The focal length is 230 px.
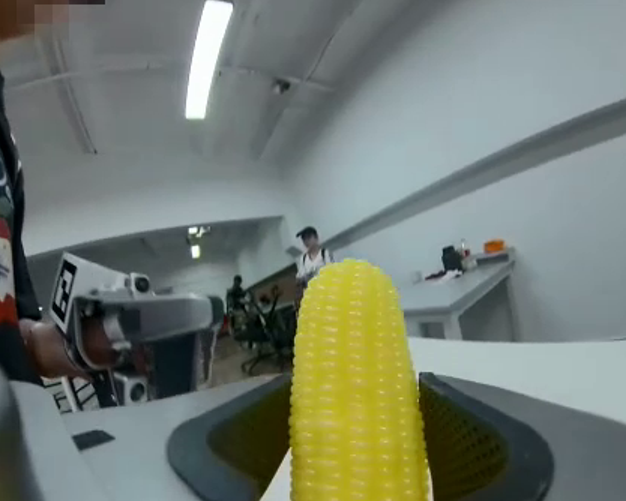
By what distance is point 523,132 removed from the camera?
0.96 meters

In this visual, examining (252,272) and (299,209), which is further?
(252,272)

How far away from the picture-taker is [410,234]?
197.9 cm

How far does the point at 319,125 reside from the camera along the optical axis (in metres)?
2.74

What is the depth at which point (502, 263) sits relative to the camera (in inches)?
47.16

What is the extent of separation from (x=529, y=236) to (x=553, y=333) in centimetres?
73.5

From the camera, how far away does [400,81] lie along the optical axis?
1642mm

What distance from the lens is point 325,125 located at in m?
2.64

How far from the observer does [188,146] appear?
3140mm

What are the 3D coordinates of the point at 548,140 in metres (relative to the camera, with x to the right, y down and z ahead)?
(1.406, -0.726, 0.866)

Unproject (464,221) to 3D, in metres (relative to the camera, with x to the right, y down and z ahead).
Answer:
(1.160, -0.243, 1.502)

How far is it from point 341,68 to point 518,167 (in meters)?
2.06

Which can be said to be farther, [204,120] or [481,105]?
[204,120]

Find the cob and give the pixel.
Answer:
(353, 449)

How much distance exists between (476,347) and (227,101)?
3.29 meters

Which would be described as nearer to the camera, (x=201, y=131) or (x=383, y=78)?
(x=383, y=78)

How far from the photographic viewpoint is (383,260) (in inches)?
92.13

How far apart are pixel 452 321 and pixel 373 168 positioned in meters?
1.75
